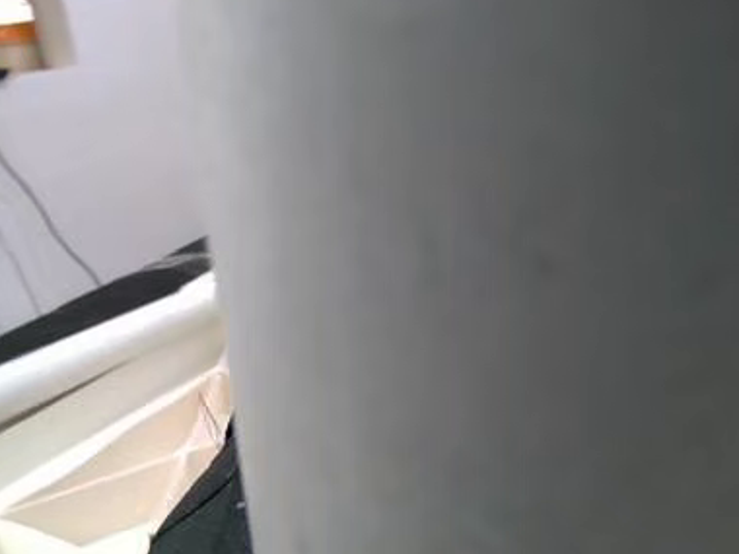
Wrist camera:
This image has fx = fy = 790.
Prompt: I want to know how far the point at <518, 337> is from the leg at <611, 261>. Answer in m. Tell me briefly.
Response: 0.007 m

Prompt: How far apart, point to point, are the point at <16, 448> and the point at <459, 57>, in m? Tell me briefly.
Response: approx 0.508 m

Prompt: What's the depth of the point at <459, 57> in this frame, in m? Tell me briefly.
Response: 0.042 m.

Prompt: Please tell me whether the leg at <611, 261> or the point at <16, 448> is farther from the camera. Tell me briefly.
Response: My answer is the point at <16, 448>.

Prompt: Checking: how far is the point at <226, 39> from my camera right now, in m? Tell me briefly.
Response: Roughly 0.049 m.

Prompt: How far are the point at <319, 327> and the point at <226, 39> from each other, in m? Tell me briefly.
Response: About 0.019 m.

